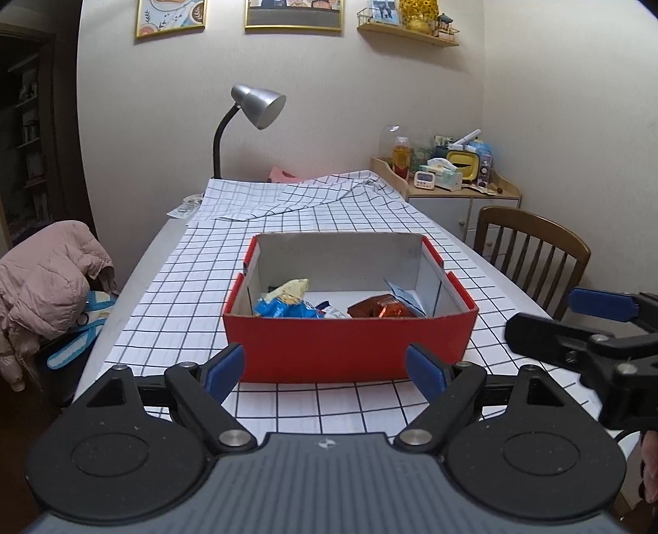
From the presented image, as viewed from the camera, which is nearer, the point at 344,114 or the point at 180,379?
the point at 180,379

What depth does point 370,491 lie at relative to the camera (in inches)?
1.76

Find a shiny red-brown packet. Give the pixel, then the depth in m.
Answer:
(381,306), 0.413 m

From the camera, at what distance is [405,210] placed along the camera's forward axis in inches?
36.84

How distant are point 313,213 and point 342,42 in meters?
0.779

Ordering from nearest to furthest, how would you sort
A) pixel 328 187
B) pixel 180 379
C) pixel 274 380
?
pixel 180 379, pixel 274 380, pixel 328 187

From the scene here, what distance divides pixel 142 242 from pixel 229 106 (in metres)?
0.702

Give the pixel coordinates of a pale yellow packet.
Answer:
(290, 290)

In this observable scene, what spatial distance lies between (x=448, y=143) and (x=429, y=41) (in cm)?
50.7

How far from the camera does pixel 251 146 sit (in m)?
1.144

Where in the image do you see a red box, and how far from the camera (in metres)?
(350, 345), 0.324 metres

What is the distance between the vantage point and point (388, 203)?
0.978m

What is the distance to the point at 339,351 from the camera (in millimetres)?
329

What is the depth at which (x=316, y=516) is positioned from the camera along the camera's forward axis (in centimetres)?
3.9

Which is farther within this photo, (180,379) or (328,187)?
(328,187)

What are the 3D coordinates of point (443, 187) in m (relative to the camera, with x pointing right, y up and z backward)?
(0.459, 0.335, -1.110)

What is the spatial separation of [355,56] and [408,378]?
4.038 feet

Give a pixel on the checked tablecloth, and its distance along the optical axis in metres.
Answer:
[173,296], 0.519 metres

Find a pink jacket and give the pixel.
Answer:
(45, 271)

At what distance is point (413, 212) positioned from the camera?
3.037ft

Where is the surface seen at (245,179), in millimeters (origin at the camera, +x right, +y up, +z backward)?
(-332, 391, -1203)

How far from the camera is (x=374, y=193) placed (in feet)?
3.357

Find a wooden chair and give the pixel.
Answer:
[531,251]
